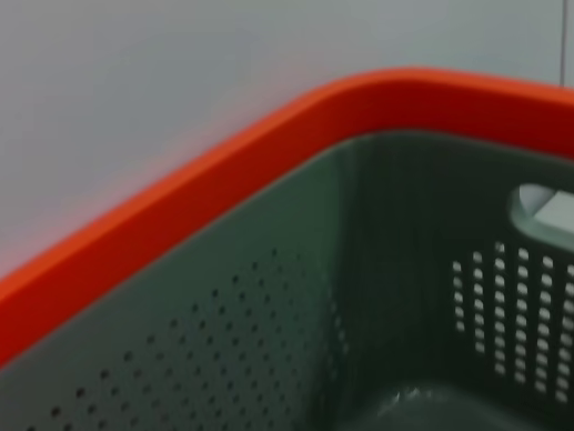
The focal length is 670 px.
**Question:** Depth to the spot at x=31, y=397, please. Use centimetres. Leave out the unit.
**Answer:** 23.0

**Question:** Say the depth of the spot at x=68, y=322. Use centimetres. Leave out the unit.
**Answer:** 22.9

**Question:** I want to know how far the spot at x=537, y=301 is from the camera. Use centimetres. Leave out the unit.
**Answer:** 28.6

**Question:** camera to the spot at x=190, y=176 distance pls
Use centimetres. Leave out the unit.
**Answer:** 24.1

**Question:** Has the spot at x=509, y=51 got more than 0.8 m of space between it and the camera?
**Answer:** No.

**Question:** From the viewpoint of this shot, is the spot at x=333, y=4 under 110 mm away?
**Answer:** No.

